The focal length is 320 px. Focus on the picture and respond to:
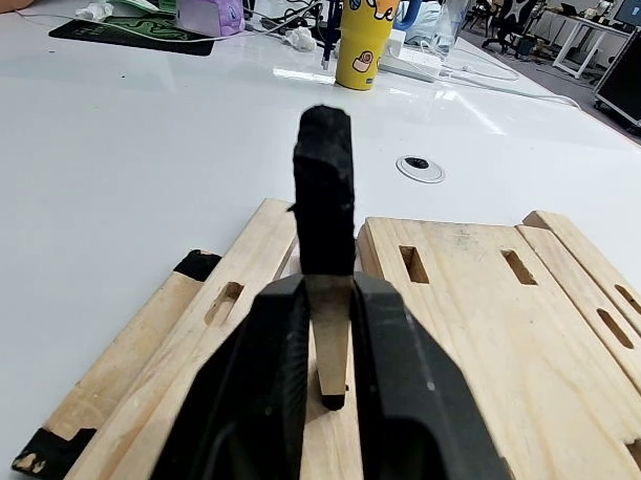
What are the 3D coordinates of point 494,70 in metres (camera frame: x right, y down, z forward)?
(0.453, -0.439, 0.853)

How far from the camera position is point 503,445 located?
13.7 cm

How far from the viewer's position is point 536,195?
37.3cm

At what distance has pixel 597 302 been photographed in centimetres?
22.3

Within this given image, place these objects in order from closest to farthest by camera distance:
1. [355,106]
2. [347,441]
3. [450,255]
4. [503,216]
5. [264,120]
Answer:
1. [347,441]
2. [450,255]
3. [503,216]
4. [264,120]
5. [355,106]

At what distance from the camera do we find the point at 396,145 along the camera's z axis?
1.356ft

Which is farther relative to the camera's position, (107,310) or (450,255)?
(450,255)

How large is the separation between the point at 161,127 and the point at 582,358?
1.345 ft

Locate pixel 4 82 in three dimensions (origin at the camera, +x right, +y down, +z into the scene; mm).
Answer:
(-356, -178, 369)

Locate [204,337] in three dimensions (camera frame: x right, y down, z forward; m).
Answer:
(-0.059, 0.050, 0.159)

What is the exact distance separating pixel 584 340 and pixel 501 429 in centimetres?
9.8

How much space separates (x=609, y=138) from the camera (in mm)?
584

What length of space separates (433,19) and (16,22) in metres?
0.878

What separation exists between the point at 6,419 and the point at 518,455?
22.7cm

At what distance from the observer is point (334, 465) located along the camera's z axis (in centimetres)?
12.5

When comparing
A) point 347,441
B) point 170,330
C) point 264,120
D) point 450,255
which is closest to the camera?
point 347,441

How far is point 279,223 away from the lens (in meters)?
0.233

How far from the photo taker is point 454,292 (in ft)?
0.668

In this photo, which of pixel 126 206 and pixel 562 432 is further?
pixel 126 206

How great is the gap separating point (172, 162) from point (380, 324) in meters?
0.292

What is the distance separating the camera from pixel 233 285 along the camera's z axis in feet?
0.617

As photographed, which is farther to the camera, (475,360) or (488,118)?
(488,118)

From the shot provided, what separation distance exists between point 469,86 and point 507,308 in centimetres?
64.4
